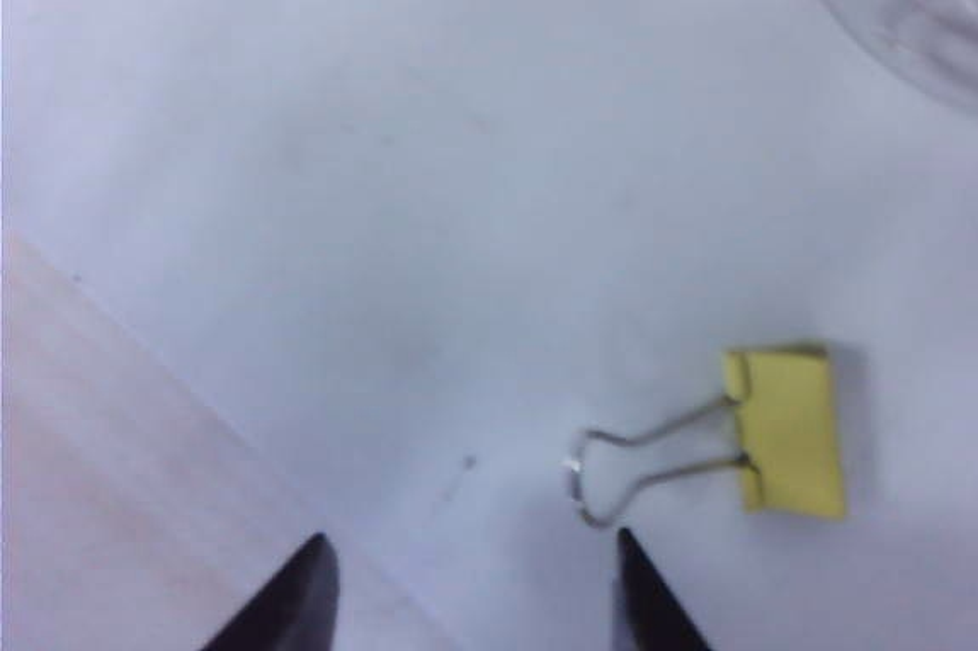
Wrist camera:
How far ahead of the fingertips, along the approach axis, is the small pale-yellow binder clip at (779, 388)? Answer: 3.2 centimetres.
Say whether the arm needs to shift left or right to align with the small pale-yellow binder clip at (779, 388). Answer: Right.
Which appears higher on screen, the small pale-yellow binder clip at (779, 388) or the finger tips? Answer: The small pale-yellow binder clip at (779, 388).
